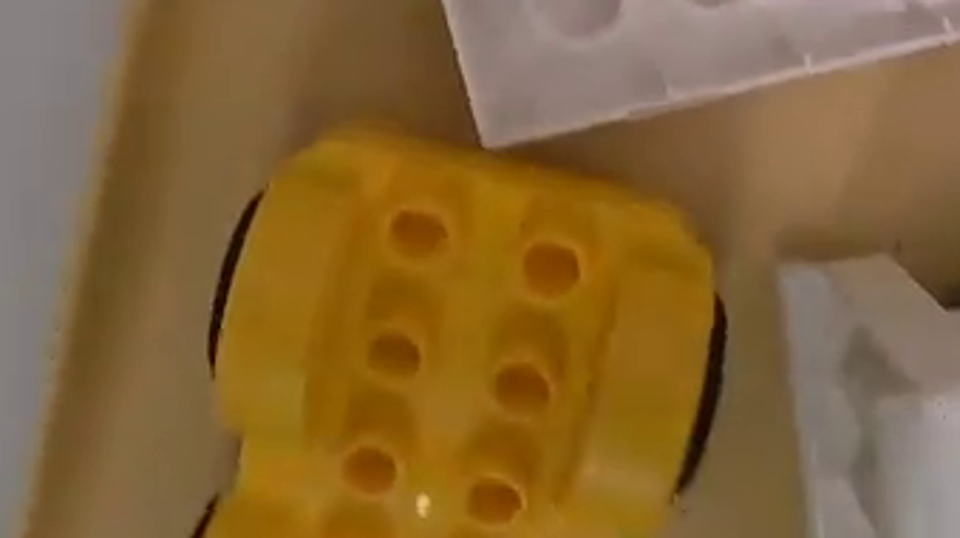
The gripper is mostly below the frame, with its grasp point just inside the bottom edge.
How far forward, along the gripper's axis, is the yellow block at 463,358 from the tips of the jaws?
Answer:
Approximately 1.6 inches.
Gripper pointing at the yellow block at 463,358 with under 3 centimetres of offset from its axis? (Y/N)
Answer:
Y.
